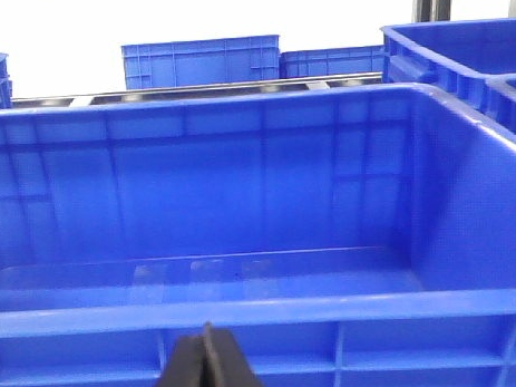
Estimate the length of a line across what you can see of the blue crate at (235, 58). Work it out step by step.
Actual size ≈ 40.0 cm
Opposite edges: (125, 67), (277, 57)
Size in the image = sqrt((277 - 125)^2 + (67 - 57)^2) = 152 px
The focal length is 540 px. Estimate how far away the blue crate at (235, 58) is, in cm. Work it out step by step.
Depth = focal length * actual size / size in the image = 540 * 40.0 / 152 = 142.1 cm
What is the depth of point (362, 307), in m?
0.200
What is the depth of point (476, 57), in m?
0.767
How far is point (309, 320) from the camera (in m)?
0.198
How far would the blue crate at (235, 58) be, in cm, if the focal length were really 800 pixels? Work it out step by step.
Depth = focal length * actual size / size in the image = 800 * 40.0 / 152 = 210.5 cm
